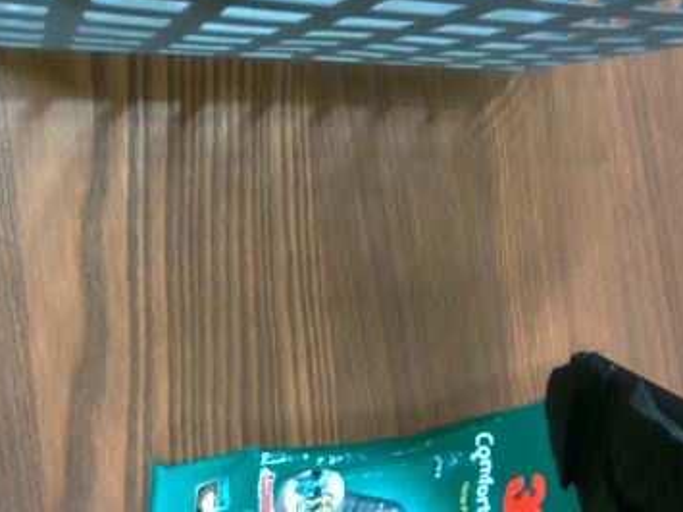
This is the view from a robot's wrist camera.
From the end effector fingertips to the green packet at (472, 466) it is 0.305 m.
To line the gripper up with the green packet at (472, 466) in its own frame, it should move 0.117 m to the right and 0.228 m down.
